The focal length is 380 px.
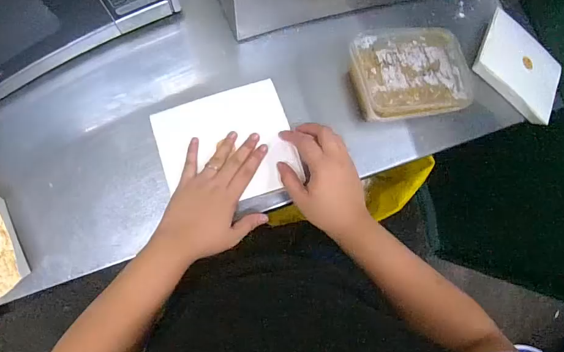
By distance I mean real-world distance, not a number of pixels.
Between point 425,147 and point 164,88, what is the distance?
40.0 cm

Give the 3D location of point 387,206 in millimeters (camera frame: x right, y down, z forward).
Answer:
(238, 64, 825)

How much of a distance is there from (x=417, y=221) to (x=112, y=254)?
121.8cm

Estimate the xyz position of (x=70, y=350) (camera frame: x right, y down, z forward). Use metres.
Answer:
(-0.209, 0.171, 0.302)

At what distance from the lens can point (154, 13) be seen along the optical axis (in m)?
0.503

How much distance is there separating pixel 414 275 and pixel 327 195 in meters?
0.132

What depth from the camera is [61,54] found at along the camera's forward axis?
480mm

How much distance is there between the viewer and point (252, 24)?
0.552 m

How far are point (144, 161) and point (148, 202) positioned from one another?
2.37 inches

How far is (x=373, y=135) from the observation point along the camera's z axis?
21.97 inches

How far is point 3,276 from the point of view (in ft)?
1.428

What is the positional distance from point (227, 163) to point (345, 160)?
0.142 metres

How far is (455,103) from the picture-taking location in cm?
48.8

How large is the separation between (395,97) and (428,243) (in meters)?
1.037

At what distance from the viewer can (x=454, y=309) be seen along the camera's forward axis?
346 millimetres

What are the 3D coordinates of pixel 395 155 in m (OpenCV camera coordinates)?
(0.169, -0.034, 0.541)

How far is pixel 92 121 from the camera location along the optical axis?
50.4cm

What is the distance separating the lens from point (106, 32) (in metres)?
0.493
